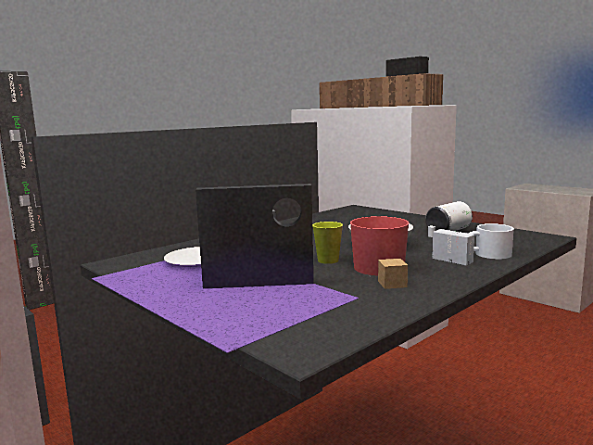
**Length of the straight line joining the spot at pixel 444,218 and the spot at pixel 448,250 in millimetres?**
225 millimetres

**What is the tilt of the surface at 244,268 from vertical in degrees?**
0 degrees

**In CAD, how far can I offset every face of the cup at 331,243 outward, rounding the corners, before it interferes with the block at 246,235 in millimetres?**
105 millimetres

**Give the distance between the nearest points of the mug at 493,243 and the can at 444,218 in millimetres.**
131 millimetres

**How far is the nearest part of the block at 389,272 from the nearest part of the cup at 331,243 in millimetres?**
141 millimetres

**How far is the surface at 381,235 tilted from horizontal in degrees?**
86 degrees

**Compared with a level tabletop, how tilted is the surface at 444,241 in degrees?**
90 degrees

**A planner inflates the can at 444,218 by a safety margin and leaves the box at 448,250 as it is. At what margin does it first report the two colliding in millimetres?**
173 millimetres

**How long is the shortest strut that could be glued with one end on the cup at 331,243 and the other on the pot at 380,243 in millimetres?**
29 millimetres

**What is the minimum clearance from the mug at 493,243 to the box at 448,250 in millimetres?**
30 millimetres

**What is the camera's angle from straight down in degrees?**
78 degrees

